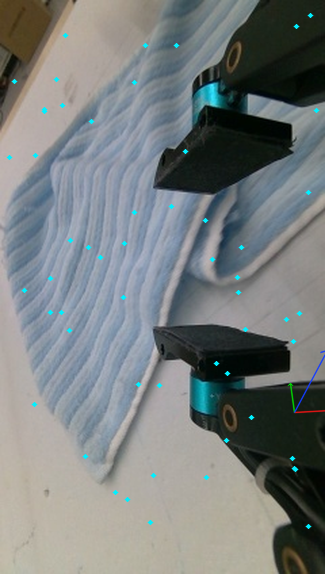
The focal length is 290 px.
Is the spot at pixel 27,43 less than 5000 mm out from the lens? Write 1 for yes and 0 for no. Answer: 1
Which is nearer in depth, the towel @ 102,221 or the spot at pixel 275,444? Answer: I'd say the spot at pixel 275,444.
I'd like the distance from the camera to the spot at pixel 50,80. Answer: Depth: 413 mm.
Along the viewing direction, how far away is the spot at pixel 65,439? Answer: The depth is 232 mm.
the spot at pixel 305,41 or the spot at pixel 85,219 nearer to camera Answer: The spot at pixel 305,41 is nearer the lens.
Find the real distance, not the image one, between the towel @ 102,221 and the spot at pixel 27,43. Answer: 3041 mm
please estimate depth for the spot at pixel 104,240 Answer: Depth: 250 mm.
